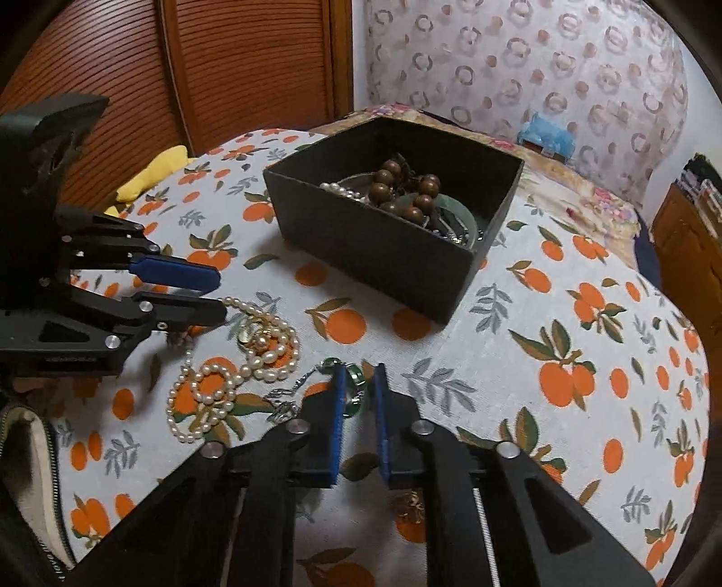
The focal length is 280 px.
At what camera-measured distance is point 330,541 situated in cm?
8.6

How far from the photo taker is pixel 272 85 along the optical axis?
0.768 metres

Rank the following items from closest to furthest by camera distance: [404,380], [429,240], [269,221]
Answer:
[429,240]
[404,380]
[269,221]

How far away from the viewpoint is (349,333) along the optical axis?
0.478 ft

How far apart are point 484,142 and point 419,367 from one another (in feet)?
4.093

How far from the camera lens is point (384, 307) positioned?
0.154 meters

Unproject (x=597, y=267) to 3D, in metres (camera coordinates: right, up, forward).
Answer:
(0.199, 0.031, 0.168)

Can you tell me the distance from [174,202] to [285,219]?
186mm

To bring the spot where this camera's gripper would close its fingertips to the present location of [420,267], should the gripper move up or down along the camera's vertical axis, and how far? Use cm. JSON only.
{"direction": "up", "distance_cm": 5.3}

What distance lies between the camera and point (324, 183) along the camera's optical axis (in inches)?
7.52

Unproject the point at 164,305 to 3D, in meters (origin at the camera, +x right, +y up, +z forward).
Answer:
(-0.100, -0.001, 0.117)

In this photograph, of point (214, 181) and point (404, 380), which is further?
point (214, 181)

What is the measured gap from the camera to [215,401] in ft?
0.406

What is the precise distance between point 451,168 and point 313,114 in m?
1.154

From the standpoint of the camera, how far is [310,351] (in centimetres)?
14.0

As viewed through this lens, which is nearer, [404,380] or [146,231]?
[404,380]

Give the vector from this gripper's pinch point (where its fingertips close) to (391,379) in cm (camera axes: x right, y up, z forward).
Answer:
(1.4, 0.1, 0.1)

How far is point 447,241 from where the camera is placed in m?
0.103

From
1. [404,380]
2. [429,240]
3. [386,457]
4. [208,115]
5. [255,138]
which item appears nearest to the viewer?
[386,457]

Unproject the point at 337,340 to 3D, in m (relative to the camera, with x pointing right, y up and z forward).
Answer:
(-0.012, -0.018, 0.144)

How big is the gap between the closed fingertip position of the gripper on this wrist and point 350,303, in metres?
0.046

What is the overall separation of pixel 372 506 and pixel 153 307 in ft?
0.445

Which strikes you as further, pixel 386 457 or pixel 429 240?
pixel 429 240

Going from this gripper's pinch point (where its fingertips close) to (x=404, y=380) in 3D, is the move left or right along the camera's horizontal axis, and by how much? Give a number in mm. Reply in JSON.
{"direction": "right", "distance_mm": 21}

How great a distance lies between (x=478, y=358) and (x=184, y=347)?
6.58 inches

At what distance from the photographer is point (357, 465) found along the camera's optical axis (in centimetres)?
10.7

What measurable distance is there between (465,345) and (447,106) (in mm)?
2083
